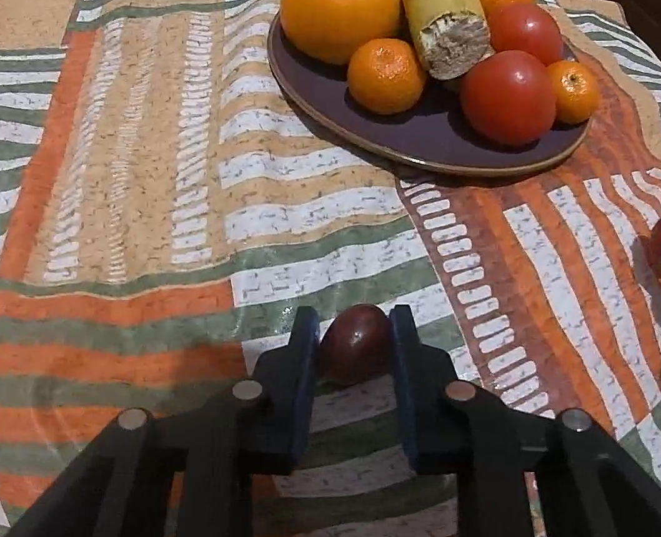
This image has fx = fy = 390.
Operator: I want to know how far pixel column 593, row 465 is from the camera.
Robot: Approximately 5.3 centimetres.
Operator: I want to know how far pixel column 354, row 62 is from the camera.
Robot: Approximately 15.6 centimetres.
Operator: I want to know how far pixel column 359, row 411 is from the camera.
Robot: Approximately 12.0 centimetres.
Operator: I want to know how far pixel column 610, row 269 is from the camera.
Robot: Approximately 13.4 centimetres.
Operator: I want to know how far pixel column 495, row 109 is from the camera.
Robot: Approximately 14.5 centimetres.
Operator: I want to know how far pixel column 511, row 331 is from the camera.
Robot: Approximately 12.8 centimetres.
